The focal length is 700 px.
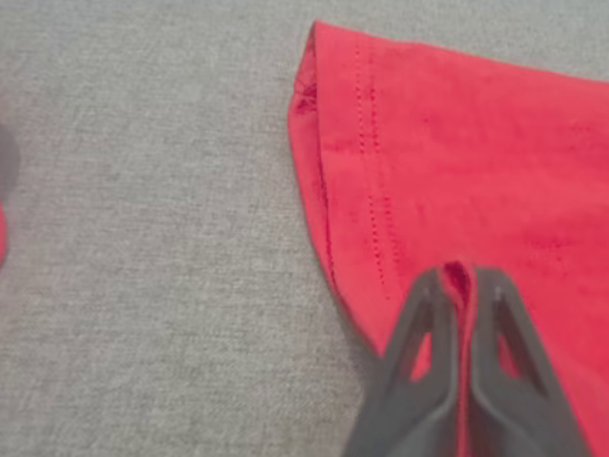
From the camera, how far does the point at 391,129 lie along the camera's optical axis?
0.21m

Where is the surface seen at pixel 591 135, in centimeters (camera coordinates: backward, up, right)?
(-19.7, 2.8, 8.5)

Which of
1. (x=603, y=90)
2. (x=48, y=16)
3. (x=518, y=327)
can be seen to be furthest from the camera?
(x=48, y=16)

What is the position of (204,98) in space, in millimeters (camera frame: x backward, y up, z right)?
(-245, 43, -31)

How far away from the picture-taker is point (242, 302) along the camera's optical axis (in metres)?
0.18

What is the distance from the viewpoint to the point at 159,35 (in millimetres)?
275

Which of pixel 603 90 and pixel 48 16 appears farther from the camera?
pixel 48 16

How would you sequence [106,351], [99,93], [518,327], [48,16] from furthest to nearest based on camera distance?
[48,16] → [99,93] → [106,351] → [518,327]

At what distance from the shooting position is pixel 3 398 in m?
0.17

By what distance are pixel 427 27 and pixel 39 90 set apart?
0.456 ft

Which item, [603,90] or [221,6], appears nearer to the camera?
[603,90]

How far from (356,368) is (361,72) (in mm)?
96

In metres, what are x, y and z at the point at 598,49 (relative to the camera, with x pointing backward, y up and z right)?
(-0.269, 0.074, 0.119)

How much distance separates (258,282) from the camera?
0.617 ft

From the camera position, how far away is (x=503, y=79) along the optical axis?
0.21m

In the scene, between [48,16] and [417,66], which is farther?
[48,16]

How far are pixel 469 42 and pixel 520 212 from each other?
0.368ft

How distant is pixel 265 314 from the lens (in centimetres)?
18.1

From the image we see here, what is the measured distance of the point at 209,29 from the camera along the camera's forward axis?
277 millimetres

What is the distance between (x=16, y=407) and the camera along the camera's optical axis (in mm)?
168

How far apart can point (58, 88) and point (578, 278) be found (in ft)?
0.58

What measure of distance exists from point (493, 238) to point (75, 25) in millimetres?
178
